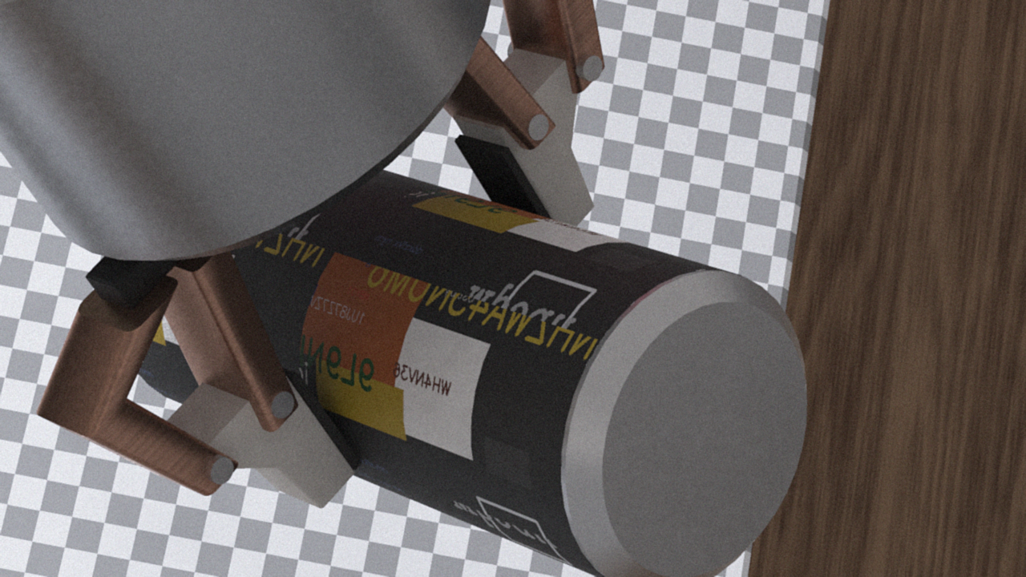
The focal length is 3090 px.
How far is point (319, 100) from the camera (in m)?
0.457
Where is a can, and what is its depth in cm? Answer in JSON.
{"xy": [534, 375], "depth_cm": 47.9}
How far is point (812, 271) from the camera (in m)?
1.631
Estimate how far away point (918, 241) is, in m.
1.643
